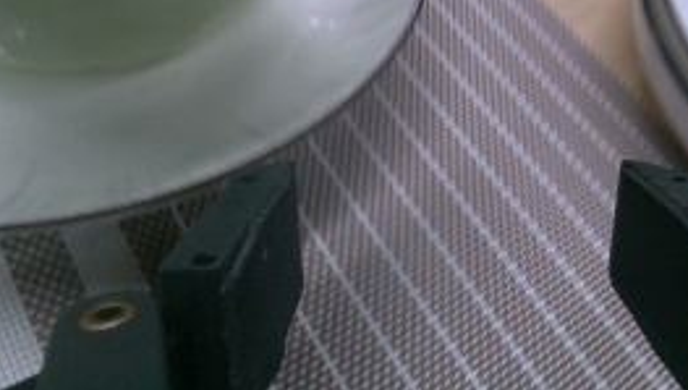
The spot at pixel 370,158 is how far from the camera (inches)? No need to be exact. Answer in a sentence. That's 6 in.
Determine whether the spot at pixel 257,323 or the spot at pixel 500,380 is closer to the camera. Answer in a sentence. The spot at pixel 257,323 is closer.
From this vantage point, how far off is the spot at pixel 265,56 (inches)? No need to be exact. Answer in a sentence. It's 6 in away.
